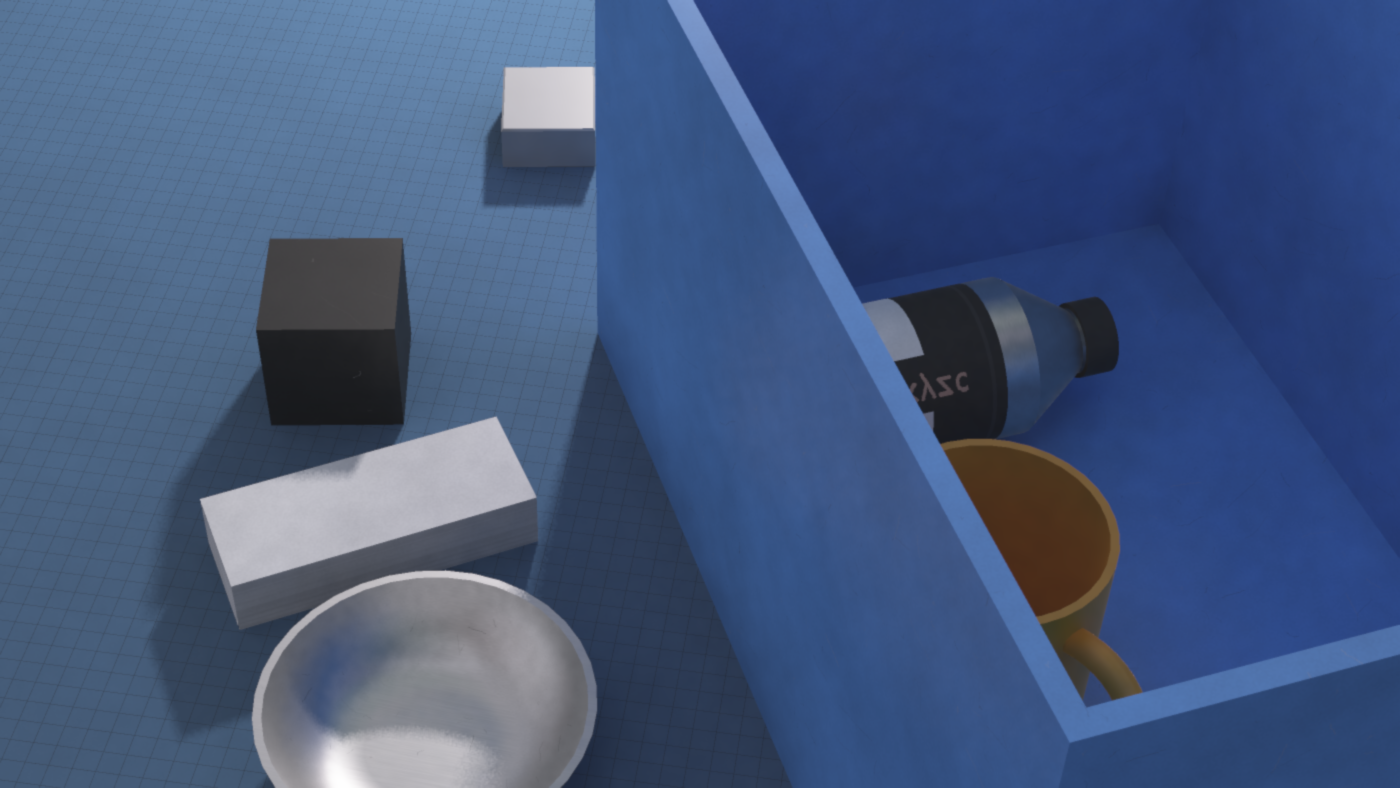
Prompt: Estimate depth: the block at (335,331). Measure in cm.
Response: Roughly 82.8 cm from the viewpoint.

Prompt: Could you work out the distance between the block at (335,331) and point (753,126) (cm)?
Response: 24.1 cm

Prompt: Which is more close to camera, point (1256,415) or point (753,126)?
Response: It looks like point (753,126) is nearer.

